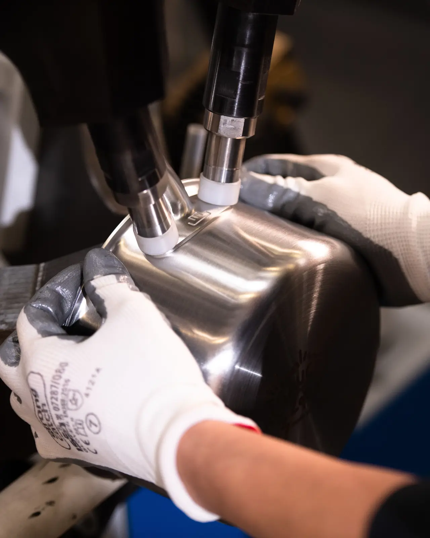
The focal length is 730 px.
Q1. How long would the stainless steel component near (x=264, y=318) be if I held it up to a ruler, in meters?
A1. ~0.185 m

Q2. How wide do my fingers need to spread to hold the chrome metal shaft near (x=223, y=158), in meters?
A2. ~0.024 m

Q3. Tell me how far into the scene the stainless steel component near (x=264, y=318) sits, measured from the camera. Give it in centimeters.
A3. ~43.5 cm

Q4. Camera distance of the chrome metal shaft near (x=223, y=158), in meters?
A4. ~0.472 m

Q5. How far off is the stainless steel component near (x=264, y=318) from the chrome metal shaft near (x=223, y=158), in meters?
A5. ~0.110 m

